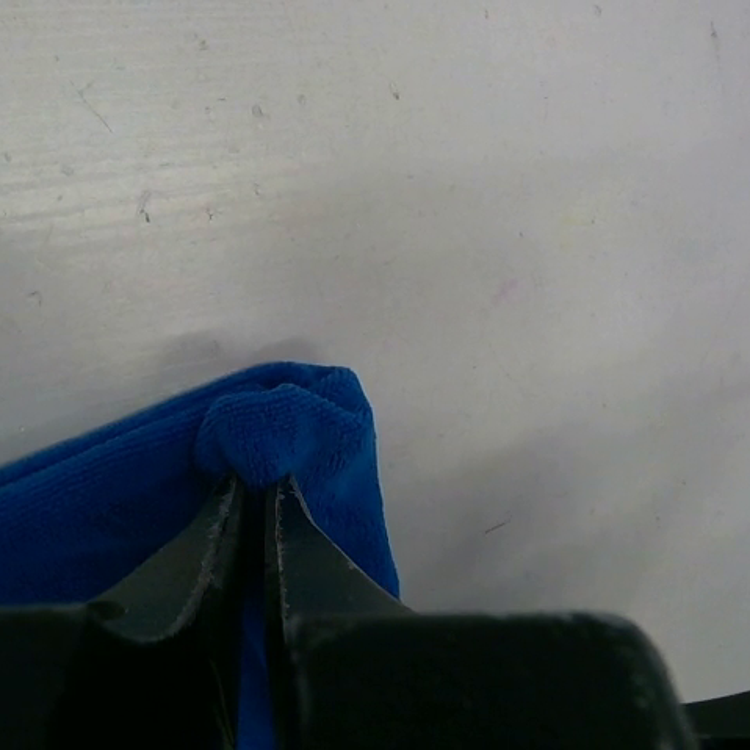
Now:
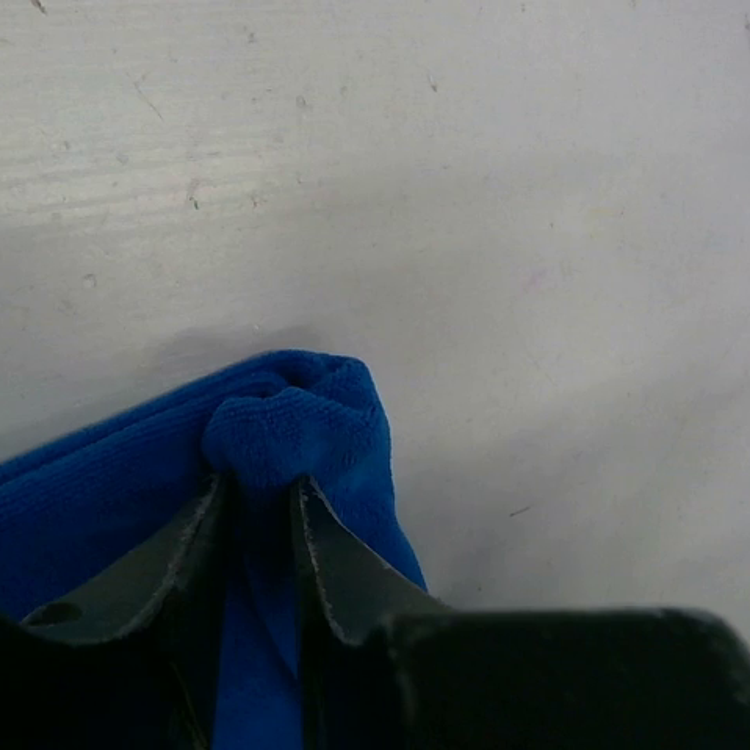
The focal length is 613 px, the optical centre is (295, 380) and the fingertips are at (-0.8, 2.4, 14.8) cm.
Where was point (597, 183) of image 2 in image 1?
[566, 192]
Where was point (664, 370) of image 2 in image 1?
[639, 379]
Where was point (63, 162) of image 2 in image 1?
[3, 174]
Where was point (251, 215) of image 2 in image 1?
[206, 228]
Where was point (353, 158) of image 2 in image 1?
[313, 169]
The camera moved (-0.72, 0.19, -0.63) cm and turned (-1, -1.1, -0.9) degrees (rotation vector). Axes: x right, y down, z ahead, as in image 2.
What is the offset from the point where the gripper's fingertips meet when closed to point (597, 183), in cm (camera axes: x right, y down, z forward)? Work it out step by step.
In image 1: (566, 192)
Lens distortion: small
Corrected for the turn = (566, 192) rotated by (1, 1.1, 0.9) degrees = (585, 183)
Shift in x = 585 - 597 = -12 px
Pixels from centre = 585 - 295 = 290 px
Depth = (focal length × move right - pixels from centre × move ahead) / shift = (613 × (-0.72) - 290 × (-0.63)) / (-12) = (-441.36 - (-182.7)) / (-12) = -258.66 / (-12) = 21.6 cm
Right of the camera = (x - centre x) × depth / focal length = (597 - 295) × 21.6 / 613 = 10.6 cm
Down from the camera = (y - centre y) × depth / focal length = (183 - 380) × 21.6 / 613 = -6.9 cm
From the fingertips = (right, down, depth) - fingertips = (10.6, -6.9, 21.6) - (-0.8, 2.4, 14.8) = (11.4, -9.3, 6.8) cm
Between the fingers? no
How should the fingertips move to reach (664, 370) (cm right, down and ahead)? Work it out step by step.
In image 1: (639, 379)
Lens distortion: small
Corrected for the turn = (639, 379) rotated by (1, 1.1, 0.9) degrees = (655, 374)
Shift in x = 655 - 664 = -9 px, too small to triangulate
Depth by eye ≈ 24.6 cm
Right of the camera ≈ 15.0 cm
Down from the camera ≈ -0.4 cm
From the fingertips = (right, down, depth) - fingertips = (15.0, -0.4, 24.6) - (-0.8, 2.4, 14.8) = (15.8, -2.8, 9.8) cm
Between the fingers? no
